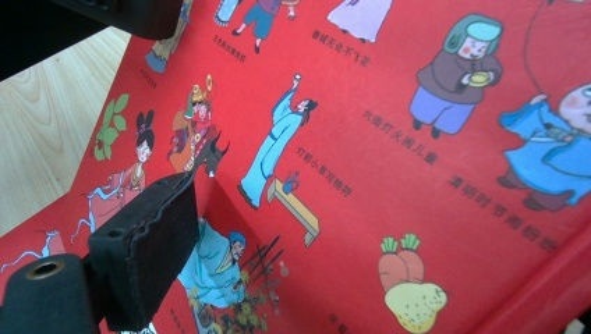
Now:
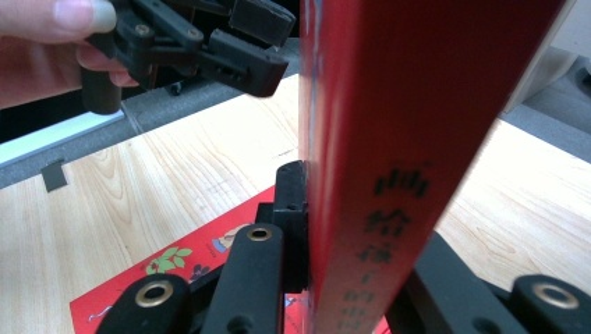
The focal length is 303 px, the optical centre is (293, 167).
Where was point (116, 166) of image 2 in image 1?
[42, 87]
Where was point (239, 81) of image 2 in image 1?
moved
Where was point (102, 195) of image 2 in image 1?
[26, 123]
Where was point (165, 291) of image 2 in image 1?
on the gripper
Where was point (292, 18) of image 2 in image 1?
out of view
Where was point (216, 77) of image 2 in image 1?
moved
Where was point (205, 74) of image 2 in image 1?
moved
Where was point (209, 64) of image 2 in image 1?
moved
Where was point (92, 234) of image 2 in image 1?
[16, 169]
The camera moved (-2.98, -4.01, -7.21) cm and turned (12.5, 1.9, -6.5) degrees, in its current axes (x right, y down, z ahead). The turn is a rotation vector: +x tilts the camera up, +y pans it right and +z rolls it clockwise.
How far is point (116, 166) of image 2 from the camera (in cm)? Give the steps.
Same point in image 1: (42, 87)
Lens distortion: small
Without the rotation = (42, 87) rotated by (-12.5, -1.9, 6.5) degrees = (43, 126)
Parallax in x = 43 − 116 = -73 px
Pixels from centre = 43 − 293 = -250 px
Depth = (focal length × move right − pixels from centre × move ahead) ÷ parallax = (303 × (-2.98) − (-250) × (-7.21)) ÷ (-73) = (-902.94 − 1802.5) ÷ (-73) = -2705.44 ÷ (-73) = 37.1 cm
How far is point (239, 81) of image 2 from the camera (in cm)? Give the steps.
Same point in image 1: it moved, so can't triangulate
Depth ≈ 16.0 cm
